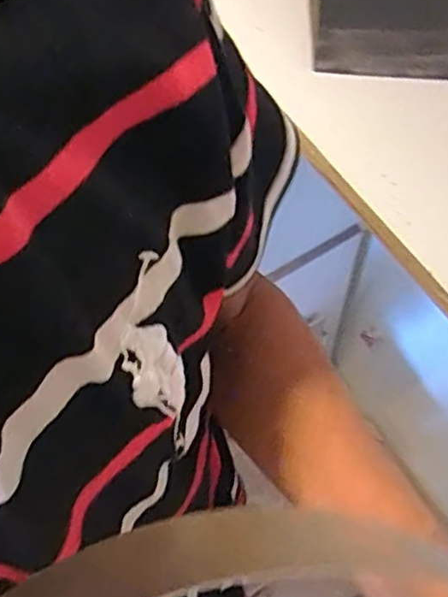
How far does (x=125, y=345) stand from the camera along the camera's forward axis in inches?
8.41

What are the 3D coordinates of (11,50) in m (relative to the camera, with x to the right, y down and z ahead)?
(-0.054, -0.063, 0.162)

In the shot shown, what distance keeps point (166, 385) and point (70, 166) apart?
3.61 inches

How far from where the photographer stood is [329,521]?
30.2 cm

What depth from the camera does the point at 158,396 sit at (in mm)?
234

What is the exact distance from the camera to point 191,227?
0.796 feet

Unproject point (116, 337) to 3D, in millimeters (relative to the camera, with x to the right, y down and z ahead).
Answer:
(-35, 12, 209)

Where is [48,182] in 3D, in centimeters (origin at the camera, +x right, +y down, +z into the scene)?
(-4.8, -3.2, 17.6)

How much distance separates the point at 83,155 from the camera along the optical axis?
0.185 meters

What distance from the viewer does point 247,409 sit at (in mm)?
348

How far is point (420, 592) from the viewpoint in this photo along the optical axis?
252mm

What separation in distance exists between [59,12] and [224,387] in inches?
9.01

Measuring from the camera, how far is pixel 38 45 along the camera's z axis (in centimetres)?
16.7

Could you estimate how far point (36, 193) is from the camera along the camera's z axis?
6.81 inches
